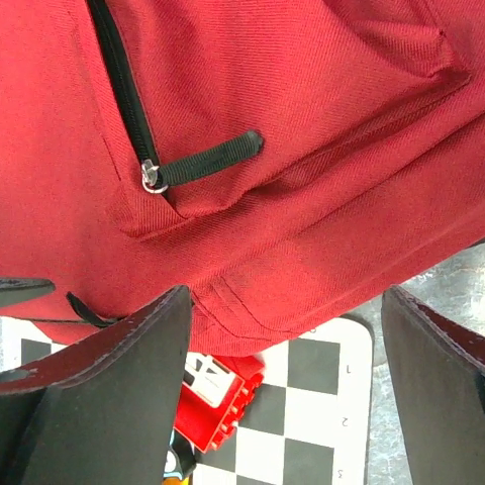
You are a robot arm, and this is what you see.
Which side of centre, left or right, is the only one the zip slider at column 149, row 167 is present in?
left
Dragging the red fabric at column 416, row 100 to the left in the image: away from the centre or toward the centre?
toward the centre
